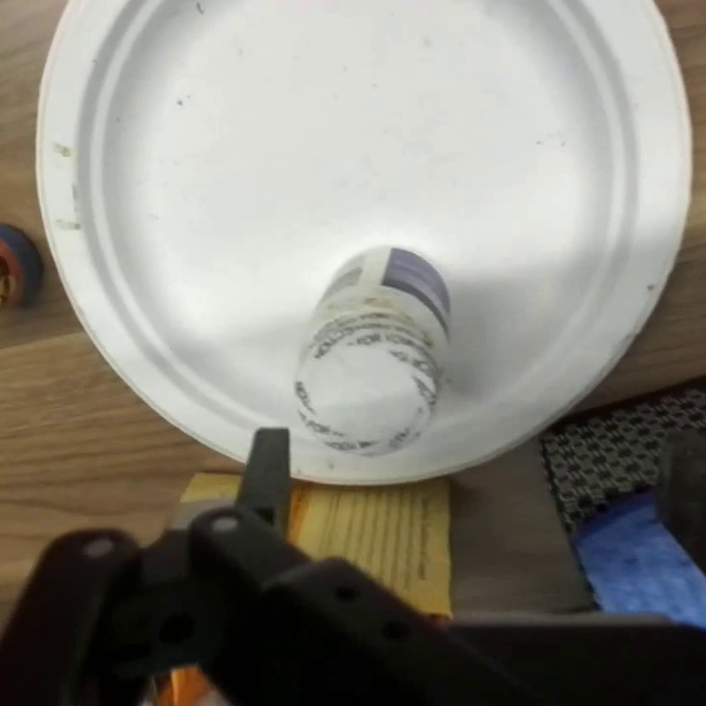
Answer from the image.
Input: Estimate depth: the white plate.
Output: 25.3 centimeters
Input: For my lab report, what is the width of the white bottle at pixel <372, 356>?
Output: 3.7 centimeters
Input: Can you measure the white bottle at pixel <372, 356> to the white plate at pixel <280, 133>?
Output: 10.4 centimeters
